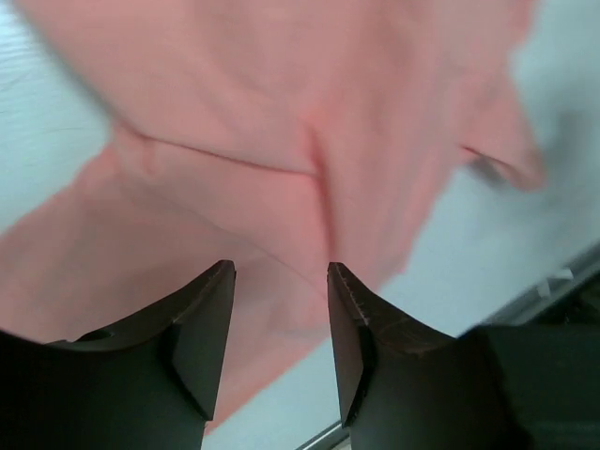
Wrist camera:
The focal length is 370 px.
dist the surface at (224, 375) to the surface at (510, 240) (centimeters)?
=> 31.1 cm
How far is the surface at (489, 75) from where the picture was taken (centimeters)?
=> 30.3 cm
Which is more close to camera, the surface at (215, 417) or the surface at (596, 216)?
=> The surface at (215, 417)
